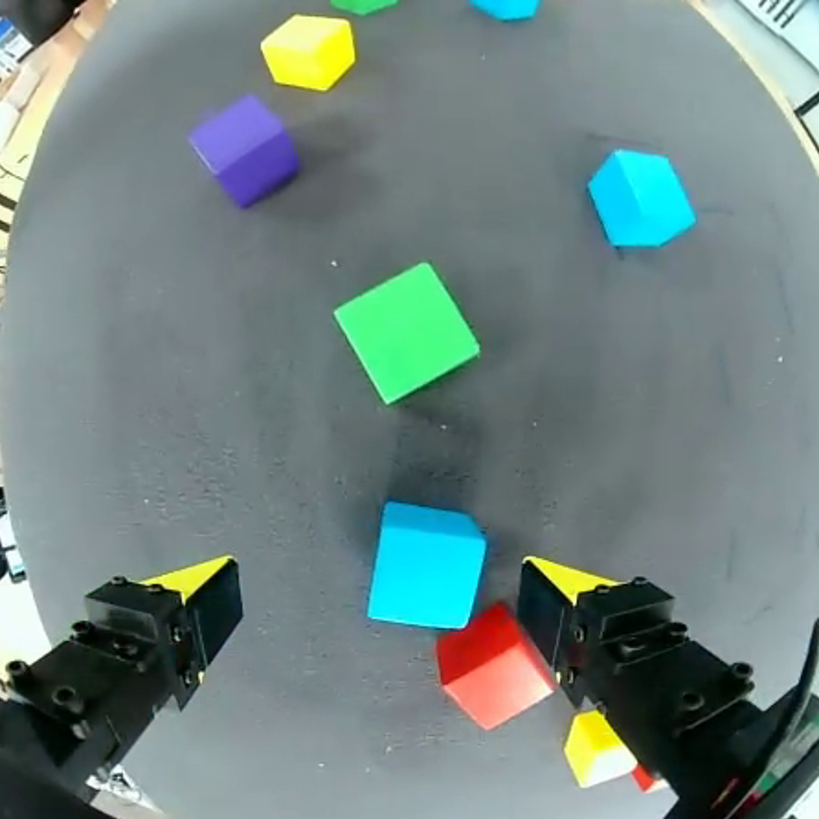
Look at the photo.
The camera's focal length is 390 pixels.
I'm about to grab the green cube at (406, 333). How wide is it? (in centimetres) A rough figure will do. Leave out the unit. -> 3
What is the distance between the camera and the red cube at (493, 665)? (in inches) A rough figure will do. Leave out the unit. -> 4
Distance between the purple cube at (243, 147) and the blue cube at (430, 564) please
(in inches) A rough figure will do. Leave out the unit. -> 6
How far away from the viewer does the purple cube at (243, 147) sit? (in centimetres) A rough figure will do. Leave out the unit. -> 10
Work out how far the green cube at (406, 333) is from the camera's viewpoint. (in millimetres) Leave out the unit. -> 100
